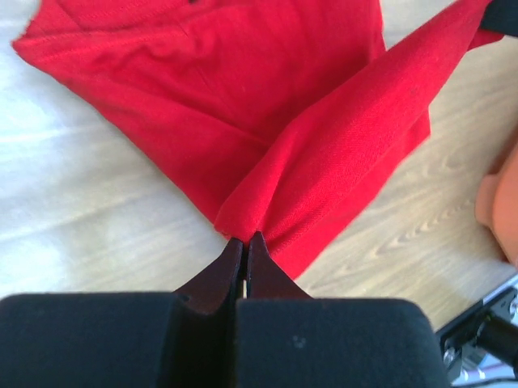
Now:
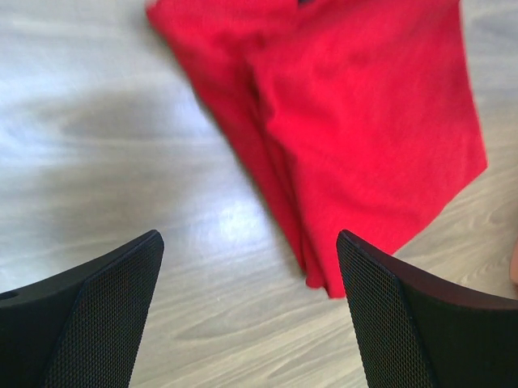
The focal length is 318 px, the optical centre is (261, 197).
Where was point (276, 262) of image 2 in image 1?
[207, 234]
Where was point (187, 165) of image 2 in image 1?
[88, 152]
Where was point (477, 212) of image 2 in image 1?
[431, 158]
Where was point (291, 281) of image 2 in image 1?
hidden
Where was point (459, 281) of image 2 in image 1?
[417, 230]
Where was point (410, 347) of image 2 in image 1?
on the gripper
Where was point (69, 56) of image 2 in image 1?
out of view
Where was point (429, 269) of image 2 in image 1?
[382, 221]
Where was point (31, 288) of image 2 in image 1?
on the gripper
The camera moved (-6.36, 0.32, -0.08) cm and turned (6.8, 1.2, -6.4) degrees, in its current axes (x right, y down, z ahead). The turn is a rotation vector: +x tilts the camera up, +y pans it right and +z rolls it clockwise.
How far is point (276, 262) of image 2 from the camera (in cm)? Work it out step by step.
Match in image 1: (207, 234)
Lens distortion: small
Corrected for the turn = (207, 234) rotated by (-6.8, -1.2, 6.4) degrees = (193, 266)
Disparity in x = 193 - 276 = -83 px
Pixels from centre = 193 - 261 = -68 px
Depth = (focal length * move right - pixels from centre * move ahead) / disparity = (318 * (-6.36) - (-68) * (-0.08)) / (-83) = (-2022.48 - 5.44) / (-83) = -2027.92 / (-83) = 24.4 cm
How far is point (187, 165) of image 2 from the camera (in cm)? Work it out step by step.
Match in image 1: (88, 152)
Lens distortion: small
Corrected for the turn = (88, 152) rotated by (-6.8, -1.2, 6.4) degrees = (86, 170)
Disparity in x = 86 - 187 = -101 px
Pixels from centre = 86 - 261 = -175 px
Depth = (focal length * move right - pixels from centre * move ahead) / disparity = (318 * (-6.36) - (-175) * (-0.08)) / (-101) = (-2022.48 - 14) / (-101) = -2036.48 / (-101) = 20.2 cm
